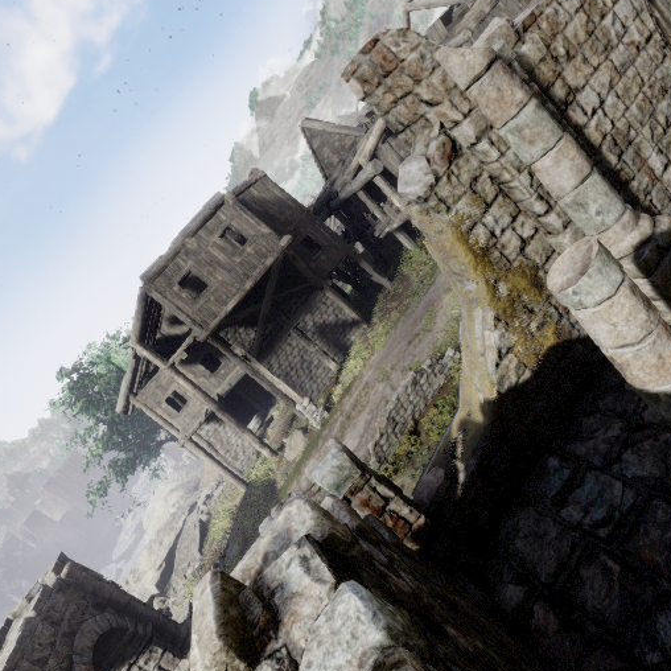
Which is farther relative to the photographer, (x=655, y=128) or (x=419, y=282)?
(x=419, y=282)

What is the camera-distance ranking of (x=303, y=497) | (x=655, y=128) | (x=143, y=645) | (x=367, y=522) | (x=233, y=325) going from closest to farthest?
1. (x=303, y=497)
2. (x=367, y=522)
3. (x=655, y=128)
4. (x=143, y=645)
5. (x=233, y=325)

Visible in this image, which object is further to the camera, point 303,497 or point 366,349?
point 366,349

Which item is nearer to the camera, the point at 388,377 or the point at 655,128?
the point at 655,128

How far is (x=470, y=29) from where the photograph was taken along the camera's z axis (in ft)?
62.1

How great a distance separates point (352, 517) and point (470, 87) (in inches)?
205

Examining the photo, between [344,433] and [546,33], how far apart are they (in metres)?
12.1

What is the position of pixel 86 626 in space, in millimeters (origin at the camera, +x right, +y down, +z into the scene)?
(-7388, 8571, 13020)

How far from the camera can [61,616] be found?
12.9 metres

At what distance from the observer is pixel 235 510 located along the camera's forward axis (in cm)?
2075

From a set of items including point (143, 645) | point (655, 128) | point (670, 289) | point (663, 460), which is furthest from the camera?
point (143, 645)

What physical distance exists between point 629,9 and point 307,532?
8953 mm

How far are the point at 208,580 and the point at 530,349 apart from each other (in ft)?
17.8

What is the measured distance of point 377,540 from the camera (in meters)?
3.77

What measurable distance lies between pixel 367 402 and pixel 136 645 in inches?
432

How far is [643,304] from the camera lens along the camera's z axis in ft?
11.1

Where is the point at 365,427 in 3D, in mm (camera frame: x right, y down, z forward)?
(936, 2910, 13830)

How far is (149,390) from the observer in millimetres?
20037

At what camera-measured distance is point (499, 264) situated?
19.8 ft

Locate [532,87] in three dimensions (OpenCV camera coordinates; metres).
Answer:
(2.73, -3.44, 5.67)

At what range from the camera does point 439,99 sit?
208 inches

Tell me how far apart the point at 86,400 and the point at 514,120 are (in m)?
30.2

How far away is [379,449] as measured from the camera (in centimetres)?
1184
